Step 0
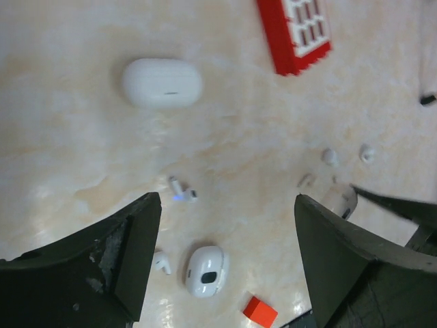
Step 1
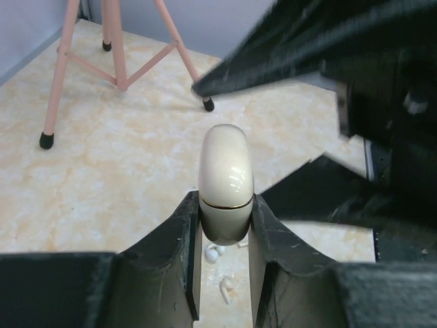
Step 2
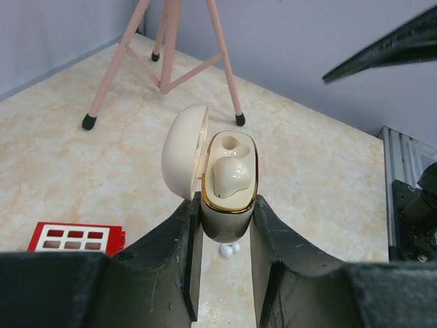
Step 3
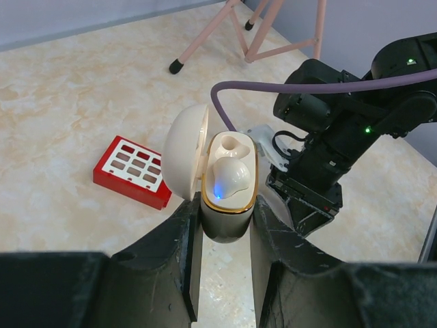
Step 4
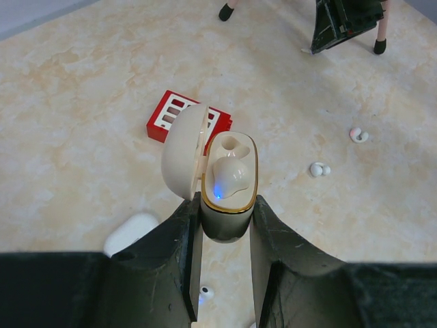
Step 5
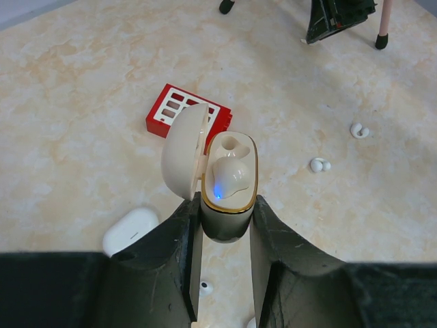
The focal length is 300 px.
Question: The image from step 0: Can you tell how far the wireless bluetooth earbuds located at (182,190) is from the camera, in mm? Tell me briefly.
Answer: Somewhere near 287 mm.

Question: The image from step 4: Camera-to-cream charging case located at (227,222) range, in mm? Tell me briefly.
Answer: Maybe 116 mm.

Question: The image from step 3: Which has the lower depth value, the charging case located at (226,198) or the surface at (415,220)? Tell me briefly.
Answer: The charging case located at (226,198) sits closer.

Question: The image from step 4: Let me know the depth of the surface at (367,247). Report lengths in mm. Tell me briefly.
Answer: I'd estimate 386 mm.

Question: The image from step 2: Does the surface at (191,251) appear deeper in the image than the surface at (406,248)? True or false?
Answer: False.

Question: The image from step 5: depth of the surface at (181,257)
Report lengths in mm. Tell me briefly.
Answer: It's 82 mm away.

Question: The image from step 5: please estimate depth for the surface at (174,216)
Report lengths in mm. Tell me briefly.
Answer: I'd estimate 114 mm.

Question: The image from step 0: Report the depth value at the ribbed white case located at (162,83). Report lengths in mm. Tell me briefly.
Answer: 232 mm or so.

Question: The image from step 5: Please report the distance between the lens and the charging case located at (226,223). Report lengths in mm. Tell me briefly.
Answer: It's roughly 116 mm from the lens.

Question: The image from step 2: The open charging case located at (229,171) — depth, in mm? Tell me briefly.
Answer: I'd say 115 mm.

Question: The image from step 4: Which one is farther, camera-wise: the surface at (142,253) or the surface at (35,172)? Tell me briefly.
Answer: The surface at (35,172) is the more distant one.

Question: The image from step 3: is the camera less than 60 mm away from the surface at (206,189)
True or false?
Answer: False.

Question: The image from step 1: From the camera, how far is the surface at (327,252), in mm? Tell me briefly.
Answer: Close to 446 mm.

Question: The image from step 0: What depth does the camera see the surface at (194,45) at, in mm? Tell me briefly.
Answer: Estimated at 267 mm.

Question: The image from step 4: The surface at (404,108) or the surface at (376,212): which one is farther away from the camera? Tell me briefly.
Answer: My answer is the surface at (404,108).

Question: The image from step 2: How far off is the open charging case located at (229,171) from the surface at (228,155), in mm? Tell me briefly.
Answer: approx 12 mm

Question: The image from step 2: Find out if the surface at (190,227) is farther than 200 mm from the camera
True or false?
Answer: False.

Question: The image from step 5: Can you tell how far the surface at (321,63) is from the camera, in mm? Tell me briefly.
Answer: Close to 504 mm.

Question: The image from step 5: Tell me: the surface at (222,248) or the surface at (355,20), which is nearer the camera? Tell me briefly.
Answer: The surface at (222,248) is the nearer one.

